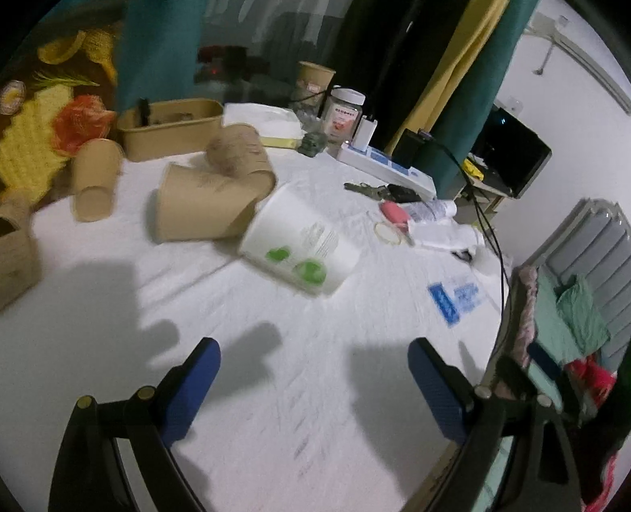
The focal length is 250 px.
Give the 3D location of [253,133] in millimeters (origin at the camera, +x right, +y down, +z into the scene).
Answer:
(-74, -150, 269)

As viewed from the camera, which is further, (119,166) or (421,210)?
(421,210)

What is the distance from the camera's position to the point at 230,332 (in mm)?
178

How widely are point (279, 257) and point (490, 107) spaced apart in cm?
95.2

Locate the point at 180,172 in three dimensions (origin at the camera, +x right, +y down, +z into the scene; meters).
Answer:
(-0.113, -0.072, 0.179)

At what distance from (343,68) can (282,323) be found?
3.454 feet

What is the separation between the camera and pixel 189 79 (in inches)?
11.74

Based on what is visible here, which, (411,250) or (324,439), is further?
(411,250)

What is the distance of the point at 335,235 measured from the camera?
19.5 cm

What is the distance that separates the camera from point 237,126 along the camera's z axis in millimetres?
262

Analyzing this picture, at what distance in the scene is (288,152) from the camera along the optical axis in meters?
0.386

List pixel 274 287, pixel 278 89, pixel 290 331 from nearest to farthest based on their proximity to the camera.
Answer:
pixel 290 331 < pixel 274 287 < pixel 278 89

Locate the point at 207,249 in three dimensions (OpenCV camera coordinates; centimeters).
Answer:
(-10.2, -0.7, 22.0)

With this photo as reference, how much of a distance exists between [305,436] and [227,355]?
8.4 centimetres

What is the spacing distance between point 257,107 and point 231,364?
360 millimetres

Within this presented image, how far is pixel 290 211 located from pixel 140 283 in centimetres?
14.4

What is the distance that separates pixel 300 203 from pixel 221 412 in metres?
0.167

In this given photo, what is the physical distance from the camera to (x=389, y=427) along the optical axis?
0.162m

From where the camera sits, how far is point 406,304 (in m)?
0.252

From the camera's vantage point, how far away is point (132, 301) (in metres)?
0.163

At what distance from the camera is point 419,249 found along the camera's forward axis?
323 mm

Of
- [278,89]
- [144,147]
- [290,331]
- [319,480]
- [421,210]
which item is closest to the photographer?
[319,480]

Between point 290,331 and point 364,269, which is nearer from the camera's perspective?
point 290,331
